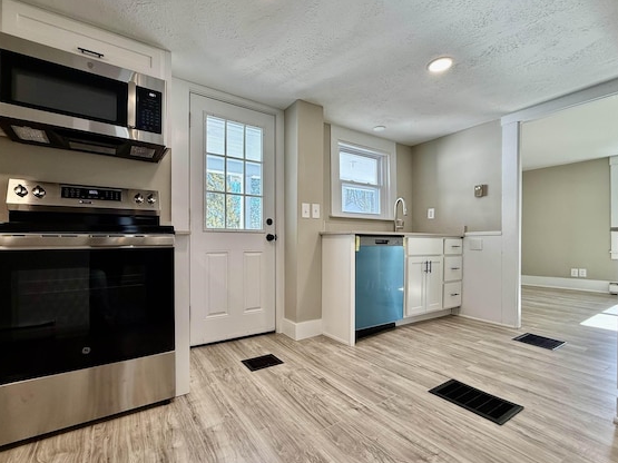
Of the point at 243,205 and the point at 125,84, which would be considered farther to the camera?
the point at 243,205

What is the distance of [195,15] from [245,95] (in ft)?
3.07

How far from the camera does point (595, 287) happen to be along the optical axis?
16.6 ft

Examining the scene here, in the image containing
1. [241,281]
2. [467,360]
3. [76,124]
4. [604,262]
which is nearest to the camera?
[76,124]

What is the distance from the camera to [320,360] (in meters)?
2.14

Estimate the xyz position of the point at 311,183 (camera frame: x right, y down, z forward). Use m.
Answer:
(0.01, -0.44, 2.76)

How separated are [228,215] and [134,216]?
85cm

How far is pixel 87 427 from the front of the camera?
1.31 m

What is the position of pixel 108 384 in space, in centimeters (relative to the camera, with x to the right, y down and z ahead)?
(-97, 74, 136)

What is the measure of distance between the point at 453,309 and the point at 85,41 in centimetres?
398

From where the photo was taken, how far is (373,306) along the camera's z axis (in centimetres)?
263

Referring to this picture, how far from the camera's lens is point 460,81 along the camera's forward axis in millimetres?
2465

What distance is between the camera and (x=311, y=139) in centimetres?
278

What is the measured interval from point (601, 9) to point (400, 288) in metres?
2.18

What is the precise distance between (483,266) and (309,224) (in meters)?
1.97

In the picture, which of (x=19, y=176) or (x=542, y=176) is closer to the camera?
(x=19, y=176)

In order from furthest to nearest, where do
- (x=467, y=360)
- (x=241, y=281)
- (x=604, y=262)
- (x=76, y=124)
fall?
(x=604, y=262) → (x=241, y=281) → (x=467, y=360) → (x=76, y=124)

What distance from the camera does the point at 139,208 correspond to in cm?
184

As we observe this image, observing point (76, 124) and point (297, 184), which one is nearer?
point (76, 124)

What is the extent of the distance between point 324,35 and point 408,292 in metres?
2.25

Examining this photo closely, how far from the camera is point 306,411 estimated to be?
1.48m

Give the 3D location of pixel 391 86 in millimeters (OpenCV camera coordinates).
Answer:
(668, -1184, 2505)

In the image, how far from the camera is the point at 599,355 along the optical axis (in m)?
2.29
